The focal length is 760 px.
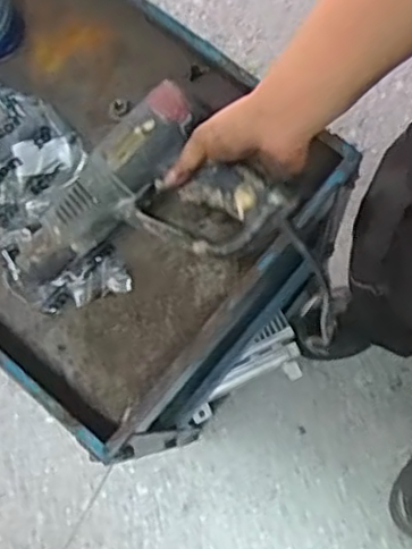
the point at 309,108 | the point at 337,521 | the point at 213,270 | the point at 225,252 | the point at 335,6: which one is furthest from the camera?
the point at 337,521

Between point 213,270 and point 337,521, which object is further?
point 337,521

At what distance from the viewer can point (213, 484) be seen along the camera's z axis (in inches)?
54.67

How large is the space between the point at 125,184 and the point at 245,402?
785 mm

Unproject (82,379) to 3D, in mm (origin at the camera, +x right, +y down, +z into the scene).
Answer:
(-117, 99, 732)

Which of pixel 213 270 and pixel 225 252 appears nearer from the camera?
pixel 225 252

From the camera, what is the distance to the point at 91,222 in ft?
2.319

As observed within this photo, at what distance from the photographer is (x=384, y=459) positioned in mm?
1372

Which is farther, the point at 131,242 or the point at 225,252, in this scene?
the point at 131,242

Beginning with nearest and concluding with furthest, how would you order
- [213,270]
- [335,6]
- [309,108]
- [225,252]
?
1. [335,6]
2. [309,108]
3. [225,252]
4. [213,270]

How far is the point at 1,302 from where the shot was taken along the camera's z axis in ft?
2.429

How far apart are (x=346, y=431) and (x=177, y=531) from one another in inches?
13.77

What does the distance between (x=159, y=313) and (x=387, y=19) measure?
1.173ft

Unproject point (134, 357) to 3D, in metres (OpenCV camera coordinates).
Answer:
(-0.068, 0.078, 0.729)

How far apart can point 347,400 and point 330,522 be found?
21.2 cm

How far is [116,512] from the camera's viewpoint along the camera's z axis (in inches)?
54.46

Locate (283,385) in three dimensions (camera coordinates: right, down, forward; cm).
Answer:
(14.1, 20.0, 139.3)

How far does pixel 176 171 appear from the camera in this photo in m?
0.669

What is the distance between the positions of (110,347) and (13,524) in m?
0.789

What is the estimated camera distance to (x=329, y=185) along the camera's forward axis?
2.253 ft

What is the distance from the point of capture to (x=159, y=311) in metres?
0.736

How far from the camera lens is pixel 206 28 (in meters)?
1.552

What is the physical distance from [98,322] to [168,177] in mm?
163
